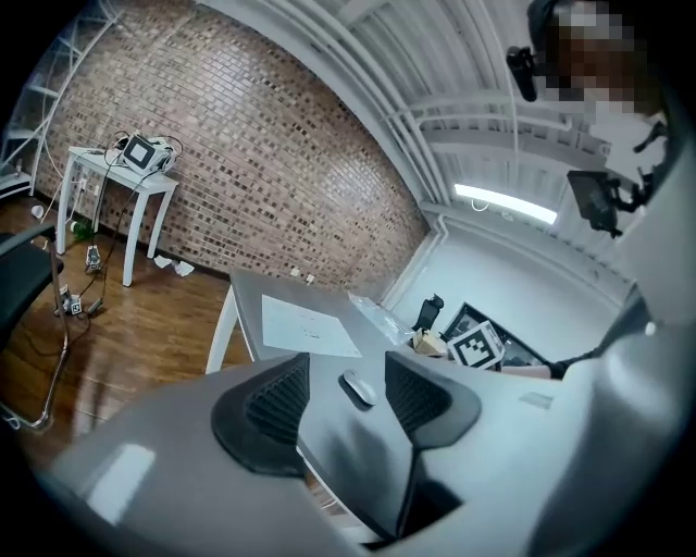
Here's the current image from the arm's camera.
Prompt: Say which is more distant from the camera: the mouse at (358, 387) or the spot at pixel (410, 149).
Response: spot at pixel (410, 149)

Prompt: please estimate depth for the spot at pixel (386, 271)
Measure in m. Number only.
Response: 3.15

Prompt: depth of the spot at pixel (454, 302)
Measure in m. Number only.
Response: 2.62

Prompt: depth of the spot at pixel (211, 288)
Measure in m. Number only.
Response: 1.33

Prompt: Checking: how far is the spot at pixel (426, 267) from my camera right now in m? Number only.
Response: 3.03

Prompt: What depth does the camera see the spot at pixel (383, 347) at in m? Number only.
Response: 0.65

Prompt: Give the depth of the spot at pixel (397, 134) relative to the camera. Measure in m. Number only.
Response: 1.62

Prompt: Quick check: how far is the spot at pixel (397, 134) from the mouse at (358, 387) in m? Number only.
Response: 2.47

